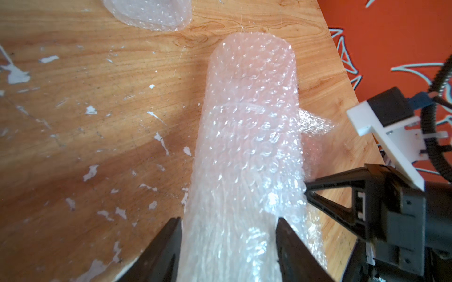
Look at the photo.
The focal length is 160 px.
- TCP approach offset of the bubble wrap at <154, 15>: 0.14 meters
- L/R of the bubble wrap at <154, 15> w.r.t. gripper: left
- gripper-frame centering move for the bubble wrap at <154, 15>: left: 0.08 meters; up: 0.12 meters
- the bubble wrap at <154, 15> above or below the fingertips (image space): above
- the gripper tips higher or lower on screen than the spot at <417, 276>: higher
